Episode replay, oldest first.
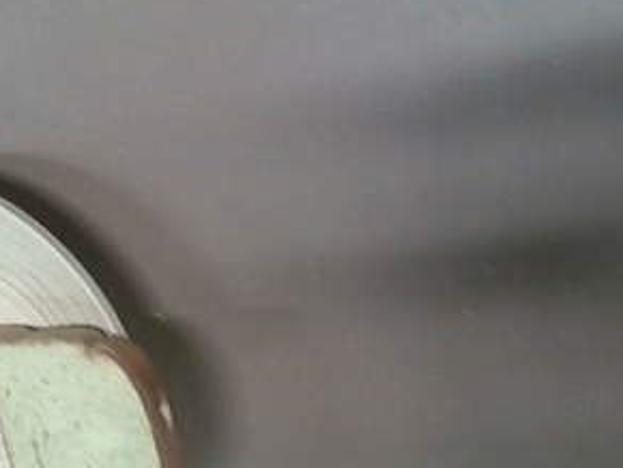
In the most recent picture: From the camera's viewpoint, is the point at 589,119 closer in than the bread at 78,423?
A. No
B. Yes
B
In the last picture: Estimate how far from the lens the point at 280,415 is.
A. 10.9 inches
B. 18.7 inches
B
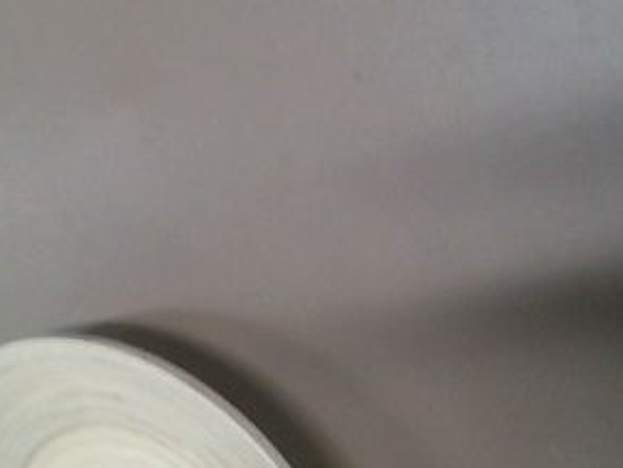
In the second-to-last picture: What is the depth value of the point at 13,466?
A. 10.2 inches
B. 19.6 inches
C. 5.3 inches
B
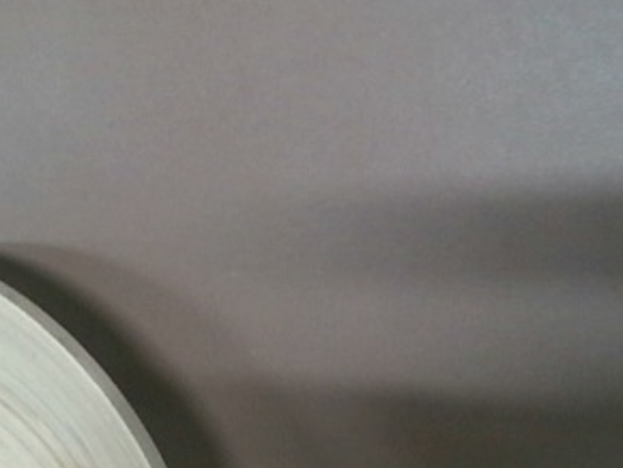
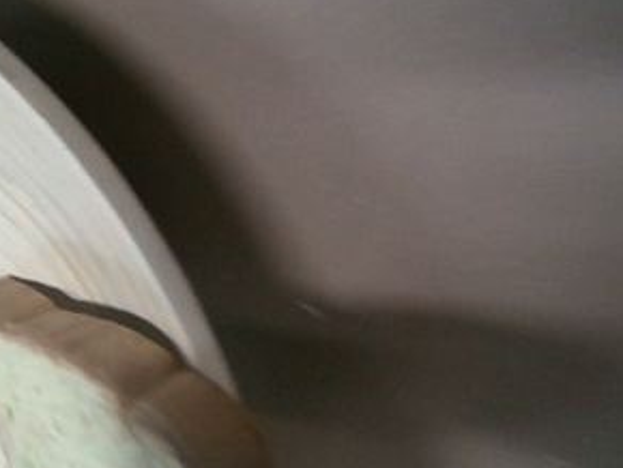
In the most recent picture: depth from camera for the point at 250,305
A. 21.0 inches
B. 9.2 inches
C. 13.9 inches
B
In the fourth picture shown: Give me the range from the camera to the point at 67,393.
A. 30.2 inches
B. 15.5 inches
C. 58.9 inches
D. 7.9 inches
D
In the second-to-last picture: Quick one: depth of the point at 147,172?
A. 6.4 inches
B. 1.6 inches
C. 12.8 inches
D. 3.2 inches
C
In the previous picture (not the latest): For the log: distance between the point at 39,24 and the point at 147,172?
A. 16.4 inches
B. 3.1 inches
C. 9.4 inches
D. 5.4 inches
B
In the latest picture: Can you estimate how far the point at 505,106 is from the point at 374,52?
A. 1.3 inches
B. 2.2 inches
A
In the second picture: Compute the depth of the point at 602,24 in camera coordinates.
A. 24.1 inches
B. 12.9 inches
B
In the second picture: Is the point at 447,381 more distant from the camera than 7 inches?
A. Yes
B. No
A
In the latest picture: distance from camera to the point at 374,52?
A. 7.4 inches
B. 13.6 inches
A
